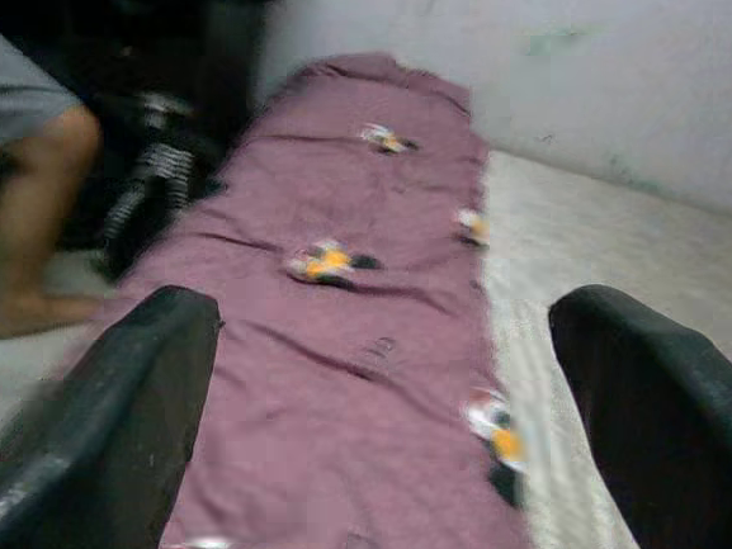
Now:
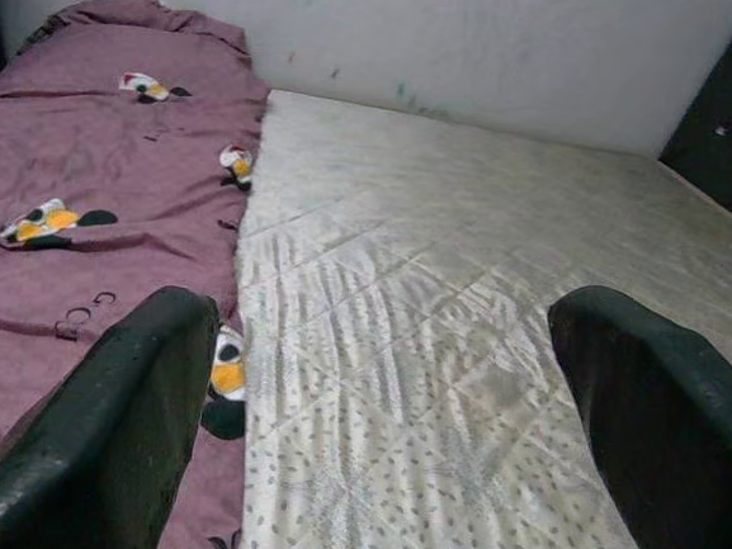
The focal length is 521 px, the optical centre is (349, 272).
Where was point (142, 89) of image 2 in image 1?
[380, 140]
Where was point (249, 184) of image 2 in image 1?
[486, 245]
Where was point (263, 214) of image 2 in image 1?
[498, 278]
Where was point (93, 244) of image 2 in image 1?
[367, 287]
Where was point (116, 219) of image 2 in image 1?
[381, 266]
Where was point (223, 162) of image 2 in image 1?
[464, 221]
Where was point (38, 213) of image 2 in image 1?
[319, 251]
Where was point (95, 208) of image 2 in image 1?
[363, 252]
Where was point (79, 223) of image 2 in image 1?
[352, 265]
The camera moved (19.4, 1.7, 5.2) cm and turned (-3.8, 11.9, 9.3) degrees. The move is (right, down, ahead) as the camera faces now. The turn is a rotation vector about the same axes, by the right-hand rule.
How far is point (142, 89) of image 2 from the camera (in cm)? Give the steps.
In image 1: (380, 140)
Lens distortion: small
With the camera's turn undone = (380, 140) rotated by (3.8, -11.9, -9.3) degrees = (246, 106)
Disparity in x = 246 − 142 = 104 px
Pixels from centre = 246 − 349 = -103 px
Depth = (focal length × move right − pixels from centre × move ahead) / disparity = (521 × 19.4 − (-103) × 5.2) / 104 = (10107.4 − (-535.6)) / 104 = 10643 / 104 = 102.3 cm
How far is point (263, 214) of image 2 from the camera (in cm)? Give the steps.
In image 1: (498, 278)
Lens distortion: small
With the camera's turn undone = (498, 278) rotated by (3.8, -11.9, -9.3) degrees = (383, 229)
Disparity in x = 383 − 263 = 120 px
Pixels from centre = 383 − 349 = 34 px
Depth = (focal length × move right − pixels from centre × move ahead) / disparity = (521 × 19.4 − 34 × 5.2) / 120 = (10107.4 − 176.8) / 120 = 9930.6 / 120 = 82.8 cm
